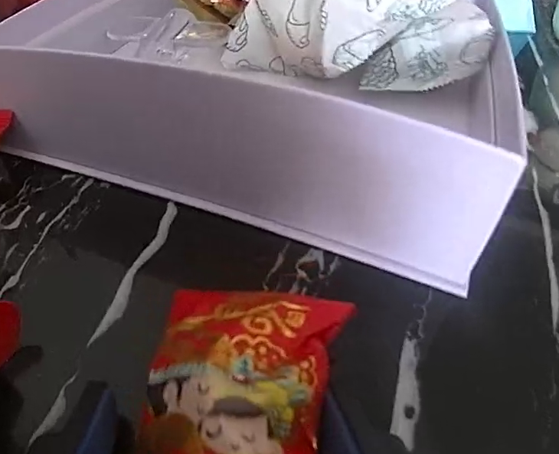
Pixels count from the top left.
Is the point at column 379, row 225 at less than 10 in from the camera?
Yes
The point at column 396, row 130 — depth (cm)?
12.8 cm
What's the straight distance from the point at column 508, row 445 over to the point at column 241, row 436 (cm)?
8.6 cm
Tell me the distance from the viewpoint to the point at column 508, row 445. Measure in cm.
12.0 cm
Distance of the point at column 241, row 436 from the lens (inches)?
3.6 in
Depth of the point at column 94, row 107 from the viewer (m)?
0.162 m
